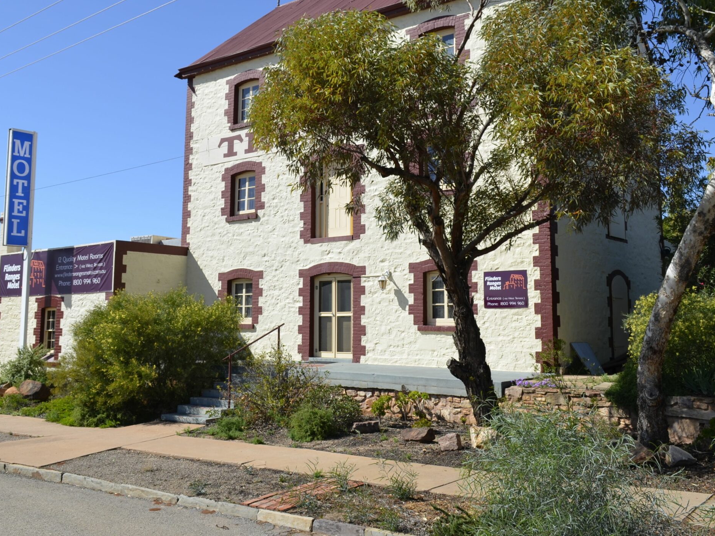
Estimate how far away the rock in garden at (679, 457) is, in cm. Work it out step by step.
Opposite edges: (664, 461), (697, 461)
Actual size: about 38.8 cm
Size in pixels = 697 - 664 = 33 px
Focal length: about 720 px
Depth = focal length * actual size / size in pixels = 720 * 38.8 / 33 = 846.5 cm
